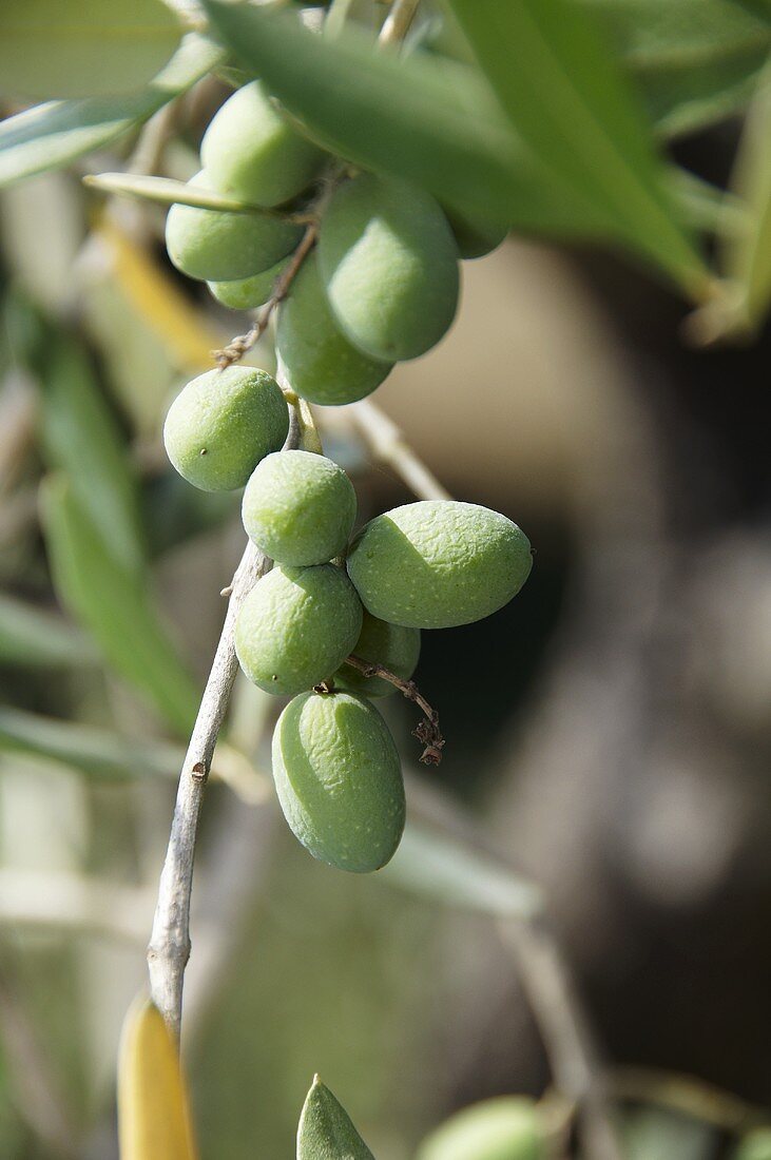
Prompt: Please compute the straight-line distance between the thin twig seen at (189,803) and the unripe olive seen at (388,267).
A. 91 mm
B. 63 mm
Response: B. 63 mm

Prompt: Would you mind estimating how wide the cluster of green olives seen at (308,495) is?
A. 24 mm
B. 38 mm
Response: B. 38 mm

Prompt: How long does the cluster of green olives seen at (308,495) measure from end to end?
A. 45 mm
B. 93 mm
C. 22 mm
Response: B. 93 mm

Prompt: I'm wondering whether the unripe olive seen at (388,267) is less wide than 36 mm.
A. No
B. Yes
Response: B. Yes

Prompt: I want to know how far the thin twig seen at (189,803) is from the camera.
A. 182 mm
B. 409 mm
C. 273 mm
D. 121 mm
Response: A. 182 mm

